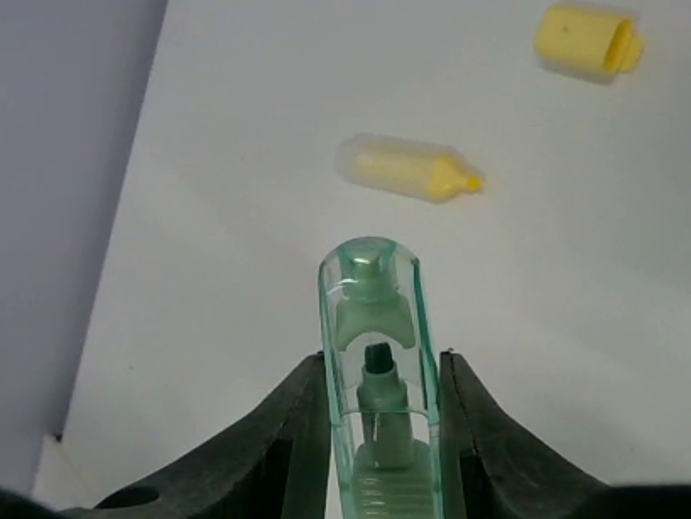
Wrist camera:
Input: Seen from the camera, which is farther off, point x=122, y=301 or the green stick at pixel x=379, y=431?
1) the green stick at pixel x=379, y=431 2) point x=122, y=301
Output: 2
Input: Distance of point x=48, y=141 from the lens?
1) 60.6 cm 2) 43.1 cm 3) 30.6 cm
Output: 1
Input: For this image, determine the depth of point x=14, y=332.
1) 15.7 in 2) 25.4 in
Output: 2
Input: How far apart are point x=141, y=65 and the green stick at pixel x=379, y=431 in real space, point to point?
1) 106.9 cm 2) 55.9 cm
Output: 2
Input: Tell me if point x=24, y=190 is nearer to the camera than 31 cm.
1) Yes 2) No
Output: 2
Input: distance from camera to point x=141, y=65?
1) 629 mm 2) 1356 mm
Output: 1
